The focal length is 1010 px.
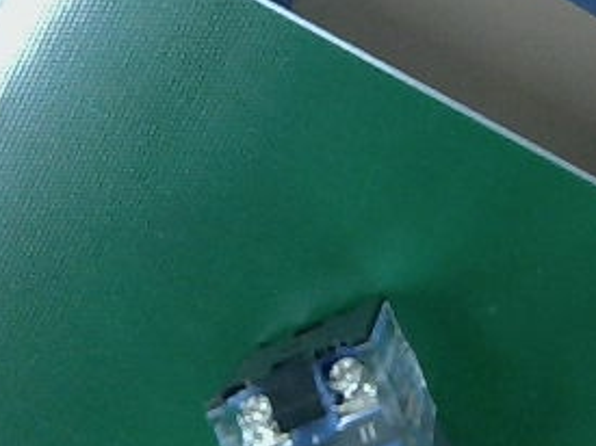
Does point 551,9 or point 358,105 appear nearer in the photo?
point 358,105

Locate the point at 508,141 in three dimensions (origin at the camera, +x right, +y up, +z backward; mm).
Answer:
(39, 15, -186)

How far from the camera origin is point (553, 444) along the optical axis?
0.193m

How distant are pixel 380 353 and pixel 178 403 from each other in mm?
43

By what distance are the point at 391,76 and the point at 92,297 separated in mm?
71

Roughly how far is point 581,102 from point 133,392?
131 millimetres

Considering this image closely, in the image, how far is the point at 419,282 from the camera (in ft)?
0.630

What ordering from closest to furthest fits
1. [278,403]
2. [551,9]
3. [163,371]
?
[278,403] < [163,371] < [551,9]

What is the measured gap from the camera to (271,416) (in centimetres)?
18.0

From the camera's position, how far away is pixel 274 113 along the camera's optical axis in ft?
0.627

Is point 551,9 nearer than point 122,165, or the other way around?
point 122,165

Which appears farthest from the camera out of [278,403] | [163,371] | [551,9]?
[551,9]

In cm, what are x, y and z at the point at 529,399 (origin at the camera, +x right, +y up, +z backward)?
(4.4, -3.4, -19.2)

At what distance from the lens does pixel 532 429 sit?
0.193 m

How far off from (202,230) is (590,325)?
0.249ft

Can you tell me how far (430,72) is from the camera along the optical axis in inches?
10.01

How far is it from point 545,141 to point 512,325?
0.254 ft

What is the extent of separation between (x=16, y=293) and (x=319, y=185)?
61 mm

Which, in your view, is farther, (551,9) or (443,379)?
(551,9)

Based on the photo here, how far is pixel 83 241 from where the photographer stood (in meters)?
0.199

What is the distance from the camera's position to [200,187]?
0.639 feet

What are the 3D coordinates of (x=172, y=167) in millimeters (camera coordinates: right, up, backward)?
(-24, 11, -195)

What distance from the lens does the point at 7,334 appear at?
0.202m
